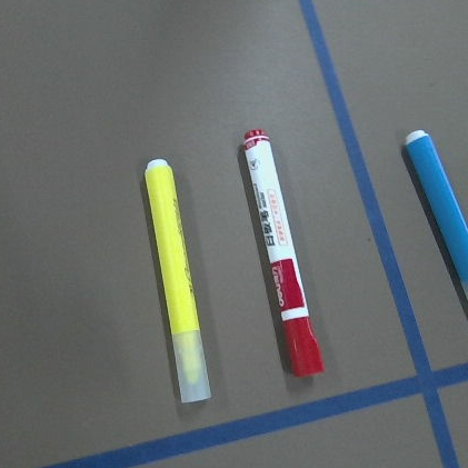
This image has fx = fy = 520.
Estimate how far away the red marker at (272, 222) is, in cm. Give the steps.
Real size ≈ 14.5 cm
Edges: (250, 131), (309, 375)
Apparent size = sqrt((309 - 250)^2 + (375 - 131)^2) = 251 px
Depth = focal length * real size / apparent size = 520 * 14.5 / 251 = 30.0 cm
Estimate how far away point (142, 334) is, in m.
0.281
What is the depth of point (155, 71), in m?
0.320
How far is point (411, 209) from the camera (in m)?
0.330
